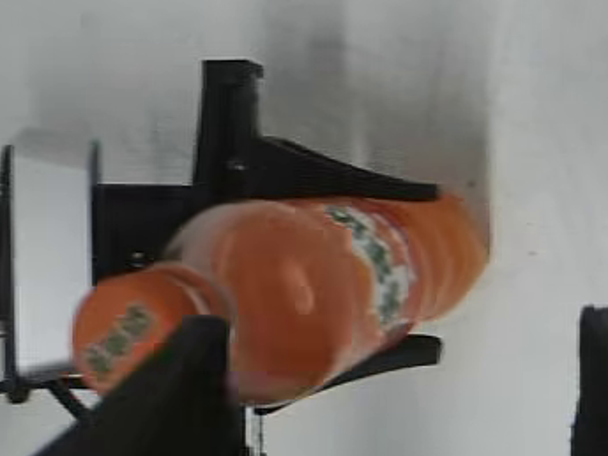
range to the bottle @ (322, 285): 0.24 m.
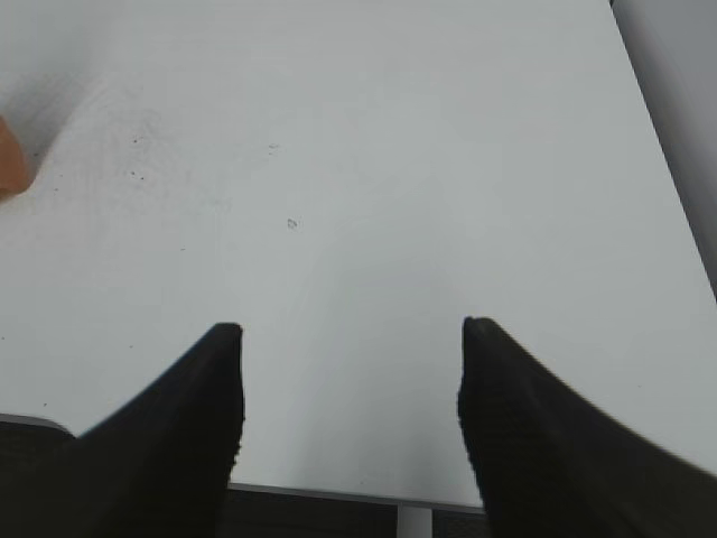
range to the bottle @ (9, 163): 0.39 m.
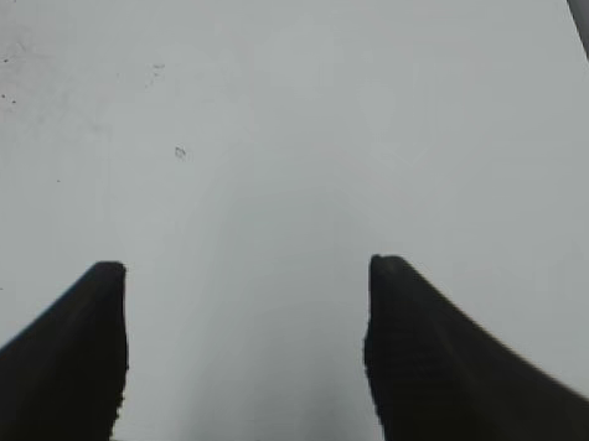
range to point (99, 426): 0.10 m.
